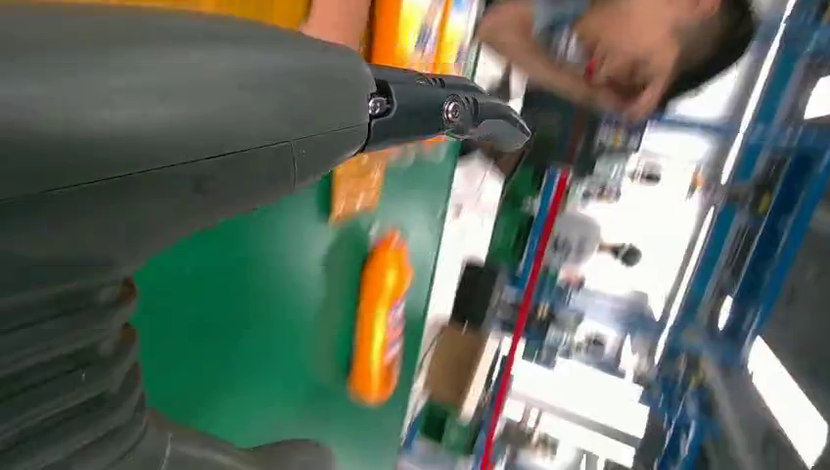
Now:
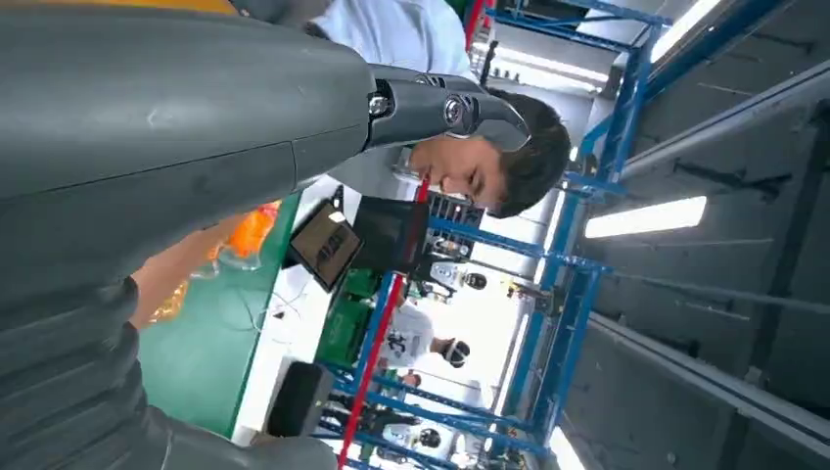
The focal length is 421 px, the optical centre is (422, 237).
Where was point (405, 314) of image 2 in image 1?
[569, 218]
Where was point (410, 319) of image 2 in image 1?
[575, 223]
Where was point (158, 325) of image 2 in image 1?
[363, 219]
